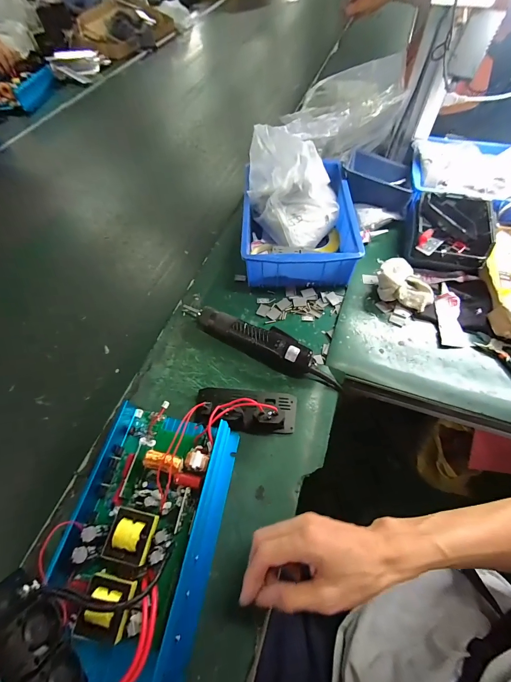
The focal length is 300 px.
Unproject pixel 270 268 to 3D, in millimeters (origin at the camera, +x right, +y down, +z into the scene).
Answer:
(25, -126, 514)

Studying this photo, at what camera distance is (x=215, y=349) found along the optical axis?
48.7 centimetres

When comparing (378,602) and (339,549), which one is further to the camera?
(378,602)

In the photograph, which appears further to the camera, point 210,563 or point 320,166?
point 320,166

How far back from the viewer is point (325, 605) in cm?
24.8

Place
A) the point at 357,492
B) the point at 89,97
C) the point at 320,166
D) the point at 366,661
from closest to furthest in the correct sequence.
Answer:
the point at 366,661
the point at 320,166
the point at 357,492
the point at 89,97

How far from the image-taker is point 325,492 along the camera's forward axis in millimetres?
1011

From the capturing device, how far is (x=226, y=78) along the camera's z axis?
1.90 metres

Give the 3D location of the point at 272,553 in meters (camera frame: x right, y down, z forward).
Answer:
(0.016, 0.192, 0.268)

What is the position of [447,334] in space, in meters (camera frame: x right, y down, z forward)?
(0.311, -0.011, 0.483)

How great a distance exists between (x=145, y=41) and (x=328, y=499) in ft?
6.25

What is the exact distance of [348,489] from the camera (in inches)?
40.16

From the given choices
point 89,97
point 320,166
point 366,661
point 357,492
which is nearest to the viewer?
point 366,661

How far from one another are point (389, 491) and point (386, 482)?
0.03 metres

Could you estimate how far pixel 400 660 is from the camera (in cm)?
31.5

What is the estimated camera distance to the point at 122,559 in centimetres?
30.7

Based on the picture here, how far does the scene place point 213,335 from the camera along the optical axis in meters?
0.49

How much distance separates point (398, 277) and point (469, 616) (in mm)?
440

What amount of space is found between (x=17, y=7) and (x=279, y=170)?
1.58 m

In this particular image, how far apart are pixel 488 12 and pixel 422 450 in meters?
1.02

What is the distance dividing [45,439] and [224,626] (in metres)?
0.68

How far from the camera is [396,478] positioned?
39.66 inches

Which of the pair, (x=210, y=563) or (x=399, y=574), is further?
(x=210, y=563)
